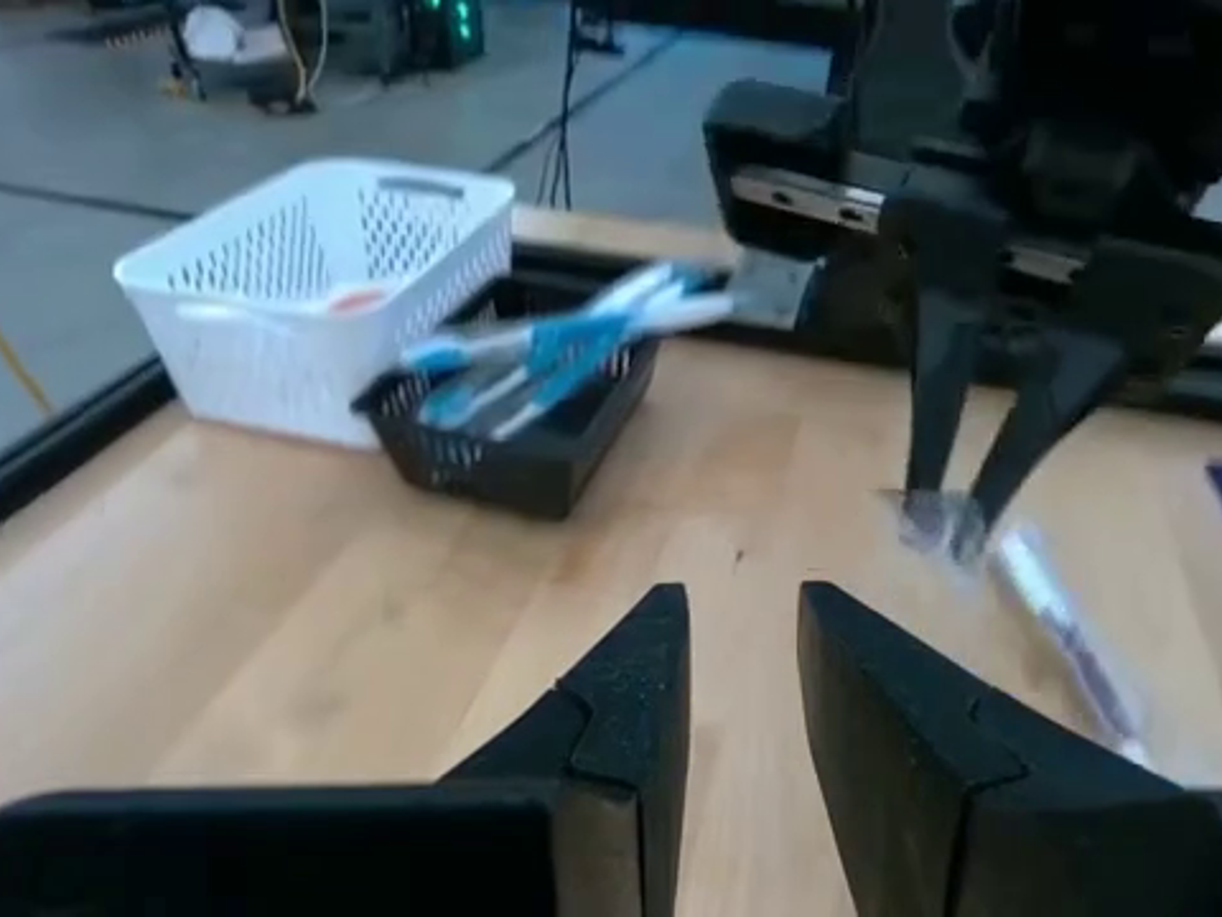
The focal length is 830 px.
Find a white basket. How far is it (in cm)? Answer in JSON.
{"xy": [352, 220], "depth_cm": 54.7}
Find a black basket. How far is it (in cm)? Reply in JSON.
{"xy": [528, 475], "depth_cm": 37.0}
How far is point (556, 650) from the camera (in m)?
0.33
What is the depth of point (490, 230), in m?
0.48
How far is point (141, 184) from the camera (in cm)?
306.4
